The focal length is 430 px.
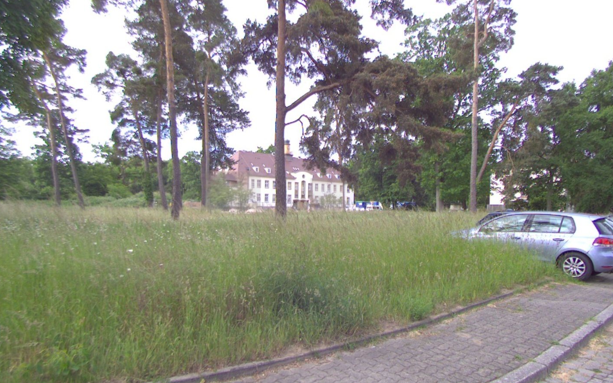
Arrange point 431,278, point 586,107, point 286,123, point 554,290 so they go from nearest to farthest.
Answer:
point 431,278 → point 554,290 → point 286,123 → point 586,107

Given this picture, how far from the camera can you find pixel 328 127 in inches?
2718

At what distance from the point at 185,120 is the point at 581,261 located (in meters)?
50.9

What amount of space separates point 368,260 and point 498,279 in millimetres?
2598

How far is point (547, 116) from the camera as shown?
51993 mm

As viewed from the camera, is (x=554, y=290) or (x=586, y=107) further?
(x=586, y=107)

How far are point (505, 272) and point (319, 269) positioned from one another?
4.01 meters

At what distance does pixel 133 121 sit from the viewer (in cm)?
5229

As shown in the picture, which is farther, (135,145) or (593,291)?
(135,145)

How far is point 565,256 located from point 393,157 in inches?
293

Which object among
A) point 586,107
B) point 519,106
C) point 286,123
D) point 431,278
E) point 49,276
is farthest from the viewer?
point 586,107

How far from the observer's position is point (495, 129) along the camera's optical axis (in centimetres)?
5742

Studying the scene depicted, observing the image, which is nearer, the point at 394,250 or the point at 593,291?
the point at 394,250

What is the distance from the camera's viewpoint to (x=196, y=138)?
5570 cm

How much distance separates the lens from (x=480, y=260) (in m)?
7.46

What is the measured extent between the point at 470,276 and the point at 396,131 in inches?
243

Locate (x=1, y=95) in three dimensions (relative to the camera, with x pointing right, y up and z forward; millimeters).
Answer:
(-10352, 3124, 14368)

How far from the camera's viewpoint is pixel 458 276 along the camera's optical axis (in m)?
6.35

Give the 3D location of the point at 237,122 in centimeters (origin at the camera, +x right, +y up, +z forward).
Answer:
(-884, 833, 5469)

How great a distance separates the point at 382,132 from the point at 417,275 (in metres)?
10.3

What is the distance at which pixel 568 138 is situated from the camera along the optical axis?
212 ft

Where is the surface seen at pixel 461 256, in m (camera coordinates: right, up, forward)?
(2.59, -1.06, 7.22)

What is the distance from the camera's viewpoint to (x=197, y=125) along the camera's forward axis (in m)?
48.4
